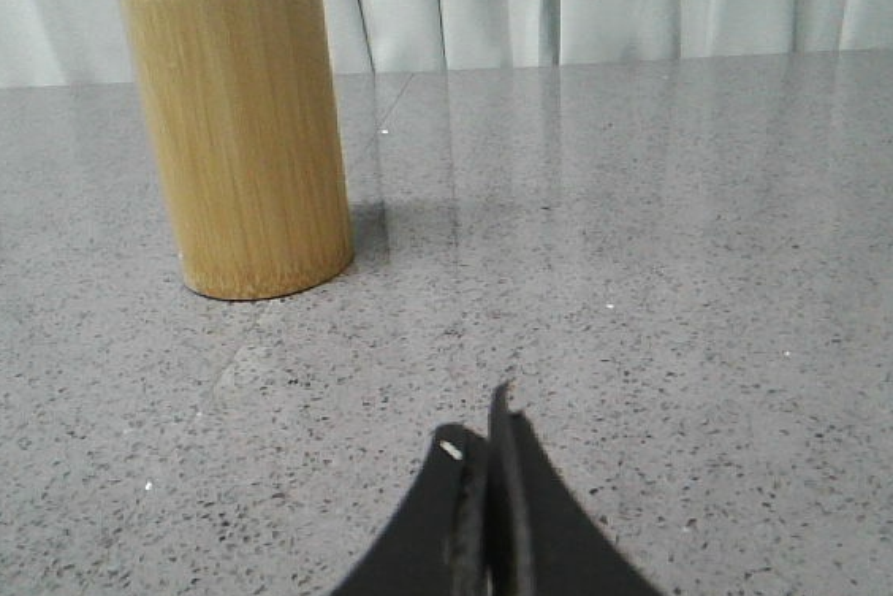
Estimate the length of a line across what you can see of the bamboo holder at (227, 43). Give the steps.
Actual size: about 7.6 cm
Opposite edges: (152, 145), (336, 121)
Apparent size = sqrt((336 - 152)^2 + (145 - 121)^2) = 186 px
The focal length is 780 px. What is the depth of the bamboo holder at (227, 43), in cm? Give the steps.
Distance from the camera = focal length * actual size / apparent size = 780 * 7.6 / 186 = 31.9 cm
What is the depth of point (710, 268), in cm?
34.6
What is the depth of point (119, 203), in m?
0.470
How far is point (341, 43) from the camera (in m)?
0.750
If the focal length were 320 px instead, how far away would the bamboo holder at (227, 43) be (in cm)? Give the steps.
Distance from the camera = focal length * actual size / apparent size = 320 * 7.6 / 186 = 13.1 cm
